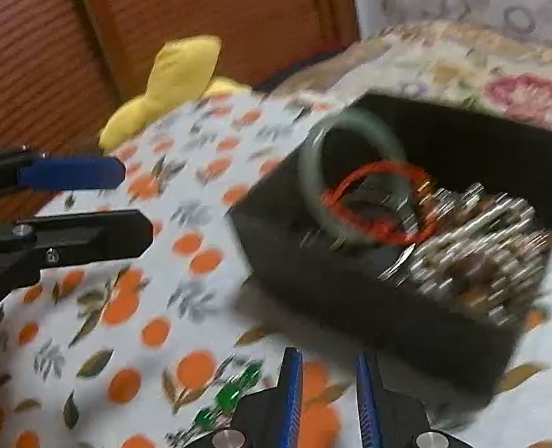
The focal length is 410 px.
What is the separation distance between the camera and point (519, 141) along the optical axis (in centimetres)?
18.2

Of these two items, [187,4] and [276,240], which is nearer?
[276,240]

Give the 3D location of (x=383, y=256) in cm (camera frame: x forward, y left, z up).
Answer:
(20.9, -5.6, -1.7)

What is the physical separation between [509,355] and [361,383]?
0.173ft

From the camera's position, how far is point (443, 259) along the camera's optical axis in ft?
0.547

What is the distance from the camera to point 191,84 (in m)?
0.605

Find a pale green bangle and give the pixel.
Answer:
(332, 172)

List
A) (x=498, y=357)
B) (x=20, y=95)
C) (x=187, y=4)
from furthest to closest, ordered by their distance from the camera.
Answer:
1. (x=187, y=4)
2. (x=20, y=95)
3. (x=498, y=357)

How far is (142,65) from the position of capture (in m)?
0.831

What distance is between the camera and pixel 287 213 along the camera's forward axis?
0.207 metres

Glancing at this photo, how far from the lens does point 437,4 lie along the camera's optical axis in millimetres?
1774

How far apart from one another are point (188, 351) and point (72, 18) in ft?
2.677

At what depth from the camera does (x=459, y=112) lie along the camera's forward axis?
20.1 cm

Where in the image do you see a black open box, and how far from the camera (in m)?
[402,237], 0.195 m

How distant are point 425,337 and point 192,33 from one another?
94.7 cm

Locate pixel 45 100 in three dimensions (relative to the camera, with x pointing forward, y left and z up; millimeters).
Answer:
(731, 484, 262)

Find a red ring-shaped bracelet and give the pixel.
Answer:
[378, 206]

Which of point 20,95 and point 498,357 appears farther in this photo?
point 20,95

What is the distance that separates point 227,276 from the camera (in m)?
0.231

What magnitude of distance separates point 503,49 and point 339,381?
1255 mm
